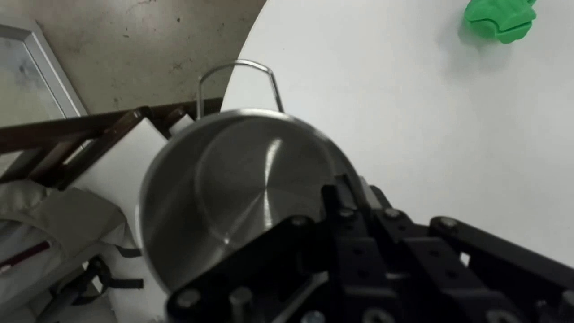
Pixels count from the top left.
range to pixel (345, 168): 16.6 cm.
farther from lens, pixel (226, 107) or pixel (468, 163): Pixel (226, 107).
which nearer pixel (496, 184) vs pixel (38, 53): Pixel (496, 184).
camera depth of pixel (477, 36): 33.2 cm.
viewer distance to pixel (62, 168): 66.4 cm.
